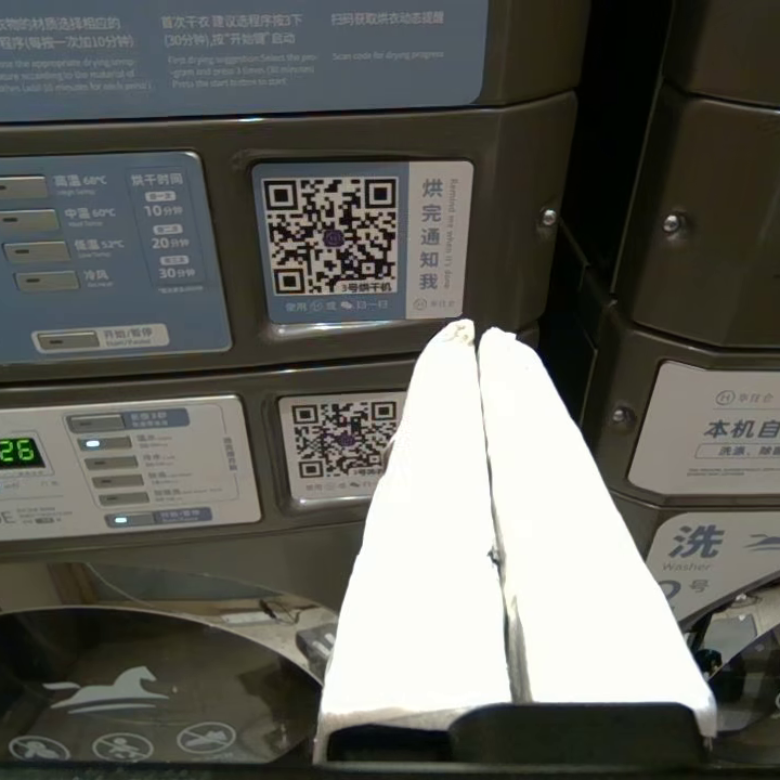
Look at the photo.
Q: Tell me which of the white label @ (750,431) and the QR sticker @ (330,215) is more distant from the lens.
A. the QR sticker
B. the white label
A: B
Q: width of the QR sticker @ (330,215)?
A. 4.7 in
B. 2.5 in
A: B
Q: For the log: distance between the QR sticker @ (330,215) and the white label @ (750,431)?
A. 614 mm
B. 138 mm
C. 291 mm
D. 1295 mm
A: C
